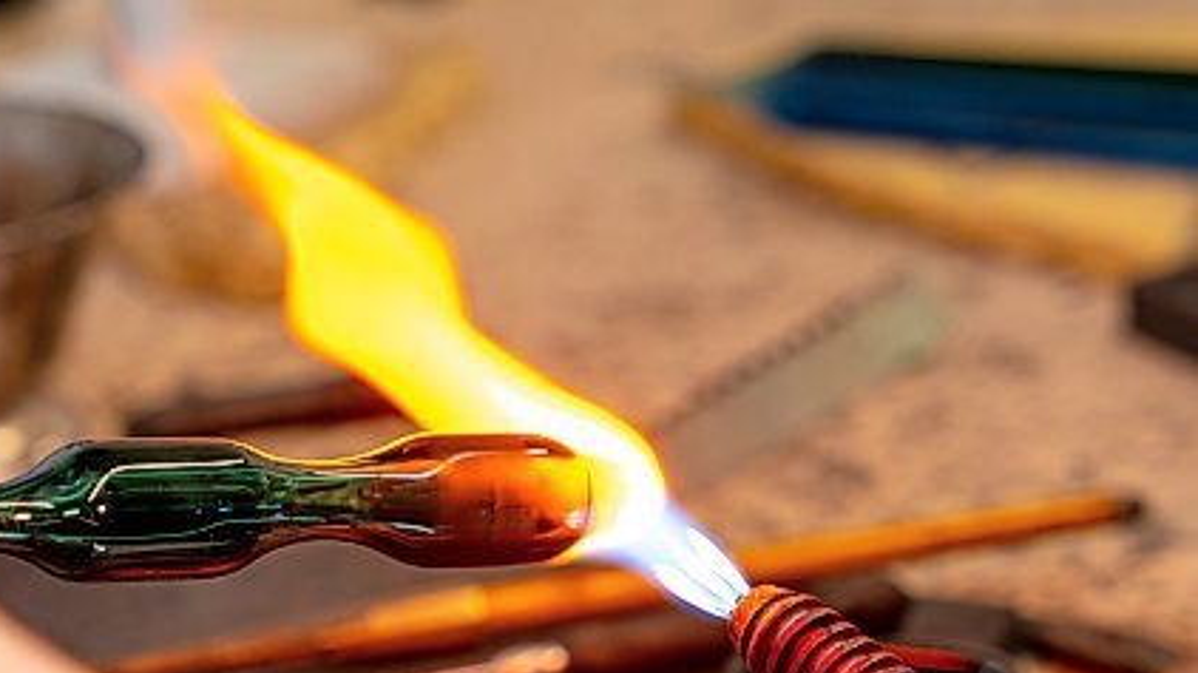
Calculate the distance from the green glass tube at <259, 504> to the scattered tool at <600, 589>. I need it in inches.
Straight line: 12.3 inches.

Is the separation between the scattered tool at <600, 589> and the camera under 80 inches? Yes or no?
Yes.

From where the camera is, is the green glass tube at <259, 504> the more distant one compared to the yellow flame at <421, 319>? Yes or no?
No.

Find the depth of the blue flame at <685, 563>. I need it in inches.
21.3 inches or so.

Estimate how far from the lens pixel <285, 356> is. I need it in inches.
About 42.9 inches.

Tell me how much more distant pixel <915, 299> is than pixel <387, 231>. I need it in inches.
by 13.7 inches

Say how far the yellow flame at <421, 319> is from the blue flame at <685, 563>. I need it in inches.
Best guess: 5.2 inches.

